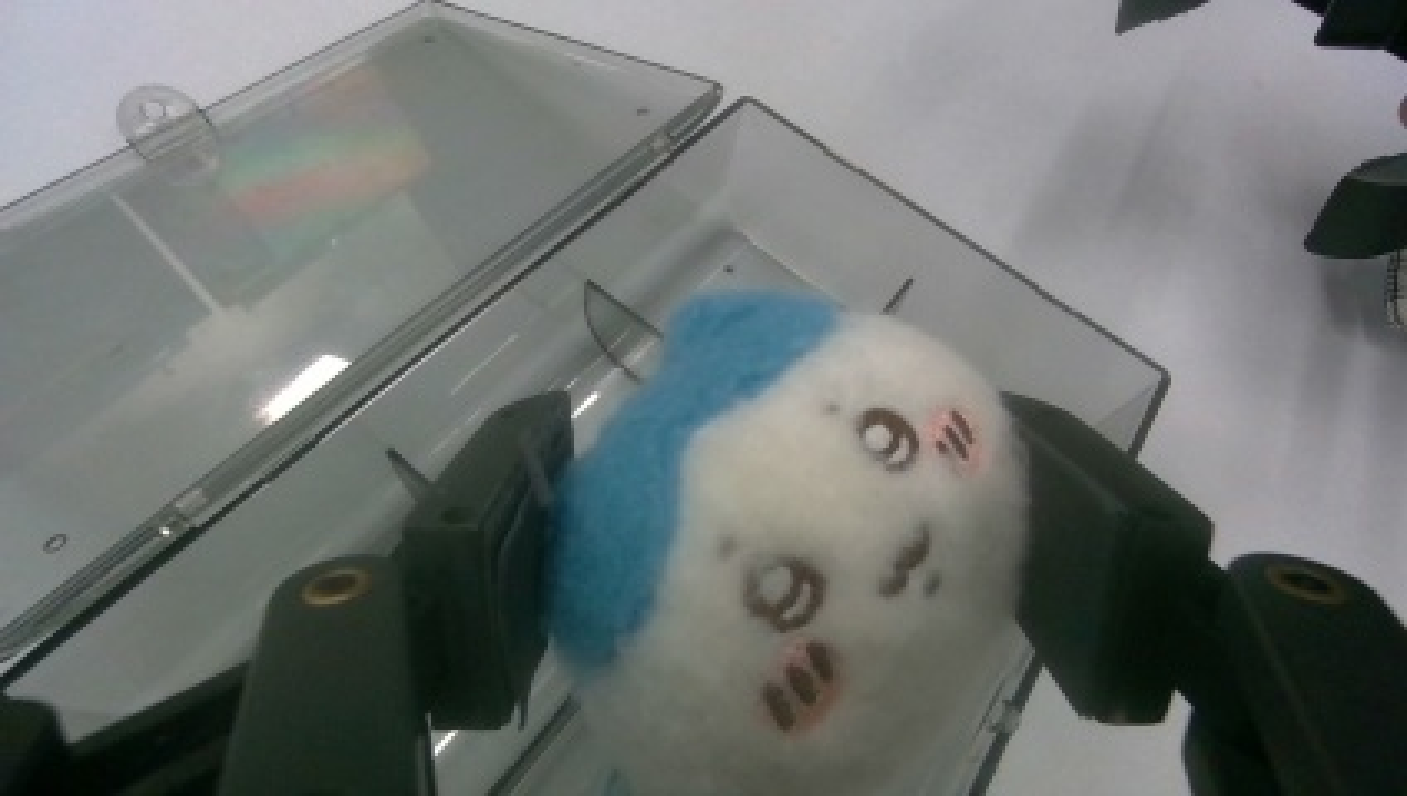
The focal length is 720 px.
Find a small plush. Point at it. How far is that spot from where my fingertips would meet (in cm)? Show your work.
Where the fingertips would meet: pixel (769, 439), depth ≈ 11.2 cm
Small plush: pixel (784, 562), depth ≈ 6.3 cm
Ahead = object depth - fingertip depth = 6.3 - 11.2 = -4.9 cm
Right of the fingertips ≈ -0.3 cm
Down from the fingertips ≈ 0.8 cm
Straight-line distance = sqrt(ahead^2 + right^2 + down^2) = sqrt((-4.9)^2 + (-0.3)^2 + 0.8^2) = 5.0 cm
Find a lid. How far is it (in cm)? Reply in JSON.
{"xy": [240, 270], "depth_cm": 18.2}
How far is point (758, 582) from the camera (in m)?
0.063
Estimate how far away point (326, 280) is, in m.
0.185
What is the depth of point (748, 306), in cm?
8.2
